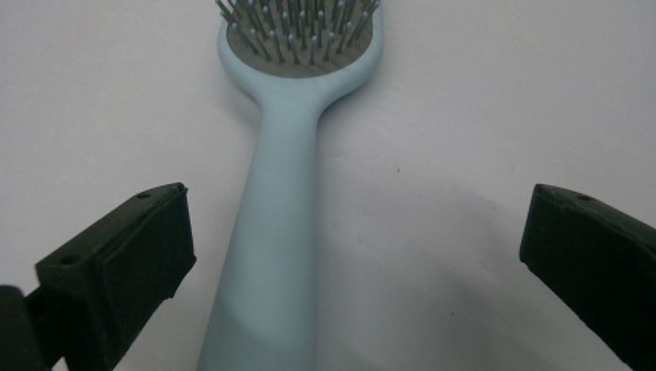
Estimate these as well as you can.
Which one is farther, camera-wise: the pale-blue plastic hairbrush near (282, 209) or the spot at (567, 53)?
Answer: the spot at (567, 53)
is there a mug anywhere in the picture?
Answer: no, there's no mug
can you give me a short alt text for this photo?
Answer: a pale blue hairbrush lies on a plain white surface between two black gripper fingers.
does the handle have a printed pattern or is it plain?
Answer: plain, no printed pattern in view
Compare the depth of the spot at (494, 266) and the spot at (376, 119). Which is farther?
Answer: the spot at (376, 119)
